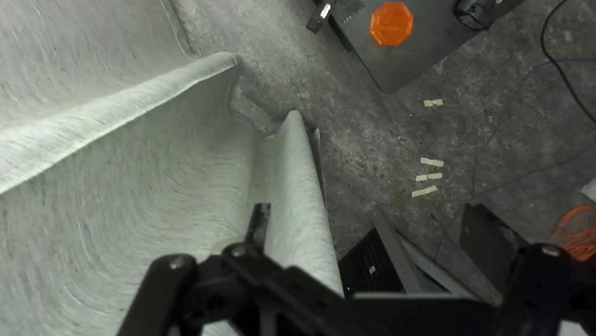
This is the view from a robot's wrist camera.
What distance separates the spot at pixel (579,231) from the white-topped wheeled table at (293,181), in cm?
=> I don't see any white-topped wheeled table in this image.
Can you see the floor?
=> yes
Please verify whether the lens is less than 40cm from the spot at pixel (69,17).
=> no
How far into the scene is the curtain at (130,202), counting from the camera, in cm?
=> Approximately 48.4cm.
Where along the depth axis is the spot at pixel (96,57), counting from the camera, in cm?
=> Maybe 73.4cm.
